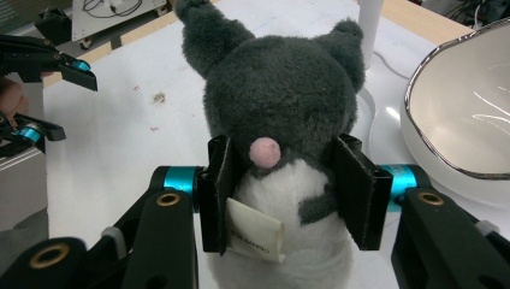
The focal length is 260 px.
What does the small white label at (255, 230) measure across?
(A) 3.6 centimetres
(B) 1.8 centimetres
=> (B)
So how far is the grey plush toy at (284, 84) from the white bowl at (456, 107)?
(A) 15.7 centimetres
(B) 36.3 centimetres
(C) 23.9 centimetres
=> (C)
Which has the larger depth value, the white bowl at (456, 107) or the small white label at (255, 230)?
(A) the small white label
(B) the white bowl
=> (B)
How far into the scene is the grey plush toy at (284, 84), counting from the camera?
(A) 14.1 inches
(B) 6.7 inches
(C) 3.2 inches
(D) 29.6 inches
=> (C)
